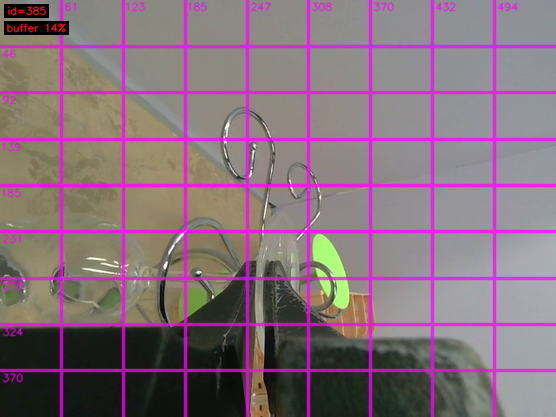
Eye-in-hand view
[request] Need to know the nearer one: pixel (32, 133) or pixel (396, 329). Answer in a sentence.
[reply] Between pixel (396, 329) and pixel (32, 133), the nearer to the camera turns out to be pixel (32, 133).
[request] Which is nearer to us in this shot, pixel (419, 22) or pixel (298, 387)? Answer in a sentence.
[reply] Out of pixel (419, 22) and pixel (298, 387), closest to the camera is pixel (298, 387).
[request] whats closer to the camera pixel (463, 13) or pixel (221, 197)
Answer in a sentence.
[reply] Of pixel (463, 13) and pixel (221, 197), the shallower in depth is pixel (463, 13).
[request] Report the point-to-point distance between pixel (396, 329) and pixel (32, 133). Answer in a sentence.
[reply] In the real scene, pixel (396, 329) and pixel (32, 133) are separated by 78.3 cm, point to point.
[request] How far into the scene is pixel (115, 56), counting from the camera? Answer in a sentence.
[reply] The distance from the camera to pixel (115, 56) is 54.6 cm.
